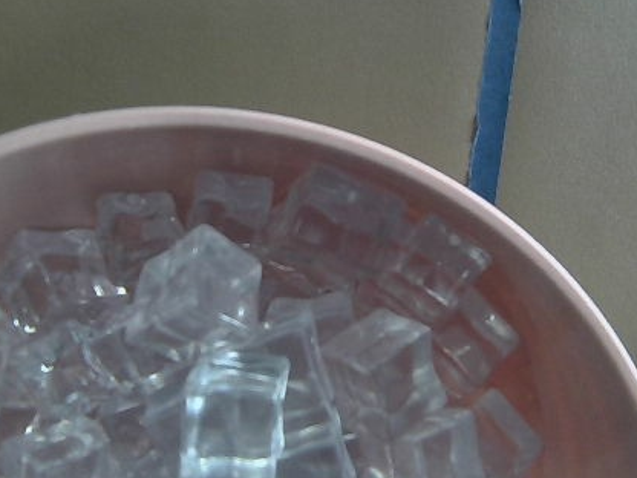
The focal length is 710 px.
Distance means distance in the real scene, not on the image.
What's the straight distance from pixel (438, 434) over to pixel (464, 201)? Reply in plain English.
72 mm
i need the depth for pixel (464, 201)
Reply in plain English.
Maybe 130 mm.
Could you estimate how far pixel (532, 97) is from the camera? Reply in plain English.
Estimated at 225 mm.
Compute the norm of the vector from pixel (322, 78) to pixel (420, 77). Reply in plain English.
About 31 mm, straight-line.
